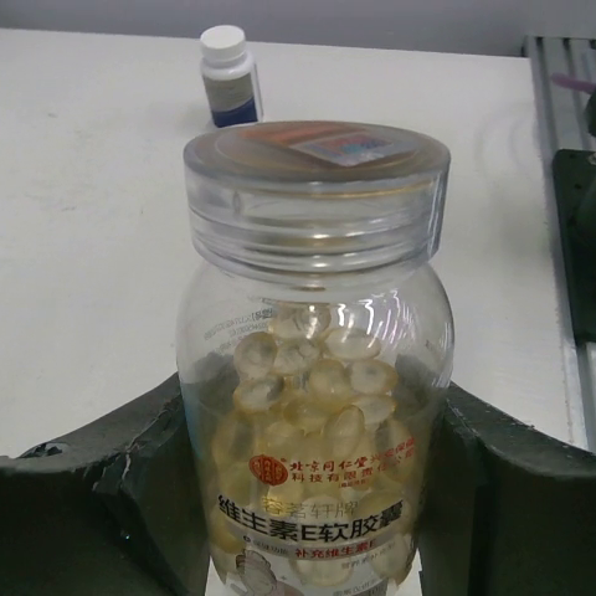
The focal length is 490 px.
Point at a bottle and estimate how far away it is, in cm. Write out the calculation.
Pixel: (227, 62)
Edge pixels: (204, 79), (256, 70)
Size in pixels = √((256 − 204)² + (79 − 70)²) = 53 px
Real size ≈ 4.8 cm
Distance = focal length × real size / size in pixels = 490 × 4.8 / 53 = 44.4 cm
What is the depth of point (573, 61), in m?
0.531
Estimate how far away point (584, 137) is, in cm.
45.8
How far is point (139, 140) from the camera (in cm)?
48.2
